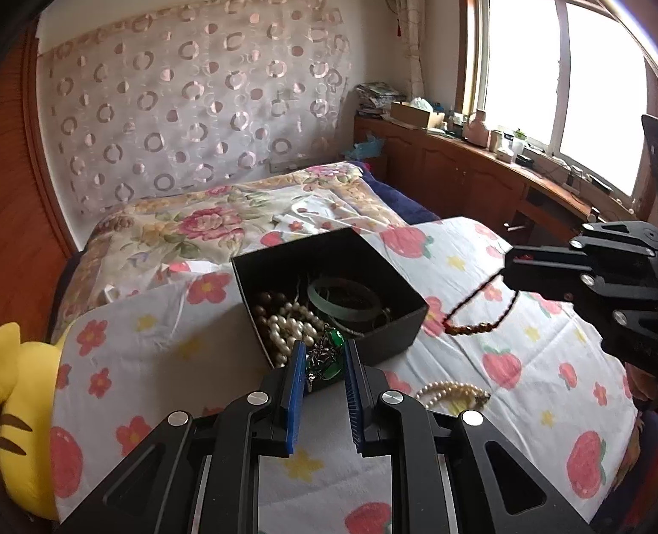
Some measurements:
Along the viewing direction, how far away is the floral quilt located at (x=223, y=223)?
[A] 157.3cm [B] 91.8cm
B
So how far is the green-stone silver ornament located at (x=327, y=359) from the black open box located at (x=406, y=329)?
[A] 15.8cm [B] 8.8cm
B
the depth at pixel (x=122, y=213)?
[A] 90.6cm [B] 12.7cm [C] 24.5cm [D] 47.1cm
A
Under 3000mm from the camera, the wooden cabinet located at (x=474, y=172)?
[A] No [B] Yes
B
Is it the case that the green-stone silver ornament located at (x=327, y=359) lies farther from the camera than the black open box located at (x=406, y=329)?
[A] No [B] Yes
A
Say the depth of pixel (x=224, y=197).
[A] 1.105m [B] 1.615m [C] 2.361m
A
